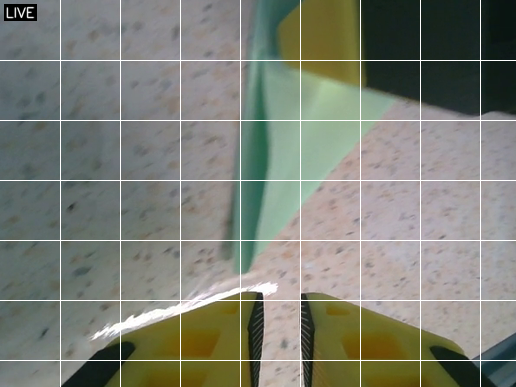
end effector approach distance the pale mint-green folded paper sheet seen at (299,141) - 7.0 cm.
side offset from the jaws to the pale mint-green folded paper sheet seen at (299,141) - Right: 0.7 cm.
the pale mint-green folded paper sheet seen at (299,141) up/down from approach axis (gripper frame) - Up: 2.3 cm.
